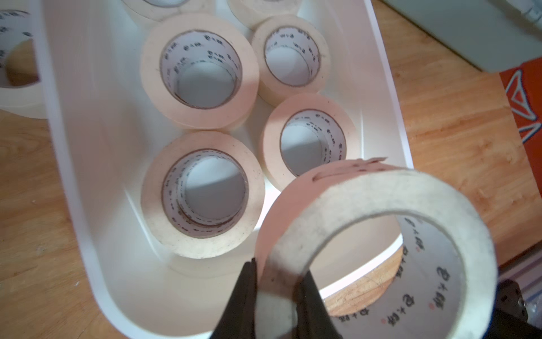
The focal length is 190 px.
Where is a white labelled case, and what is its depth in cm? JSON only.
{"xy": [162, 294], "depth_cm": 18.4}
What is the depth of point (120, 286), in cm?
15.7
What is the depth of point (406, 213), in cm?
7.1
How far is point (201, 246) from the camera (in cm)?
17.7
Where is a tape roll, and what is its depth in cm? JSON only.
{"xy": [200, 223], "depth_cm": 21.5}
